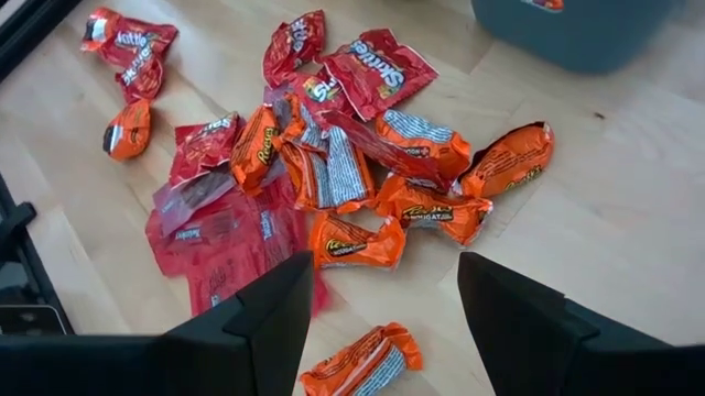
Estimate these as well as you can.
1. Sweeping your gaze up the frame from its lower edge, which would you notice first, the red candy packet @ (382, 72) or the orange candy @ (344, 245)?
the orange candy
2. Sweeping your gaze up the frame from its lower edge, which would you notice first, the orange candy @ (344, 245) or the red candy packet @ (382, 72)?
the orange candy
